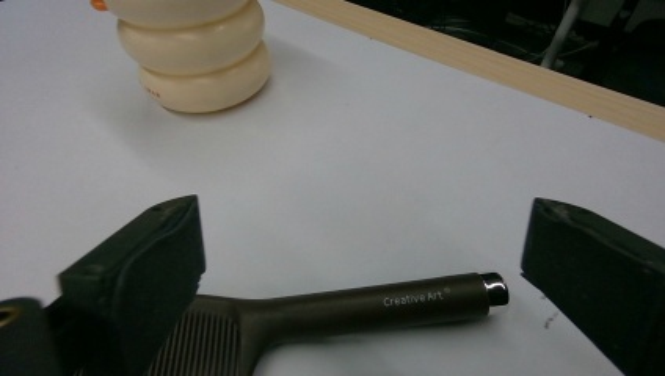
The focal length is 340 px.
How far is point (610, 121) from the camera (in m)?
0.248
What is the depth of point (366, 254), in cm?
17.8
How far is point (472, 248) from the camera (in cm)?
17.9
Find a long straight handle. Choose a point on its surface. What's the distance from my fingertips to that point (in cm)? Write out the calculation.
Where the fingertips would meet: pixel (358, 213), depth ≈ 11.2 cm
Long straight handle: pixel (463, 296), depth ≈ 14.2 cm
Ahead = object depth - fingertip depth = 14.2 - 11.2 = 3.0 cm
Right of the fingertips ≈ 4.6 cm
Down from the fingertips ≈ 3.7 cm
Straight-line distance = √(ahead² + right² + down²) = √(3.0² + 4.6² + 3.7²) = 6.6 cm
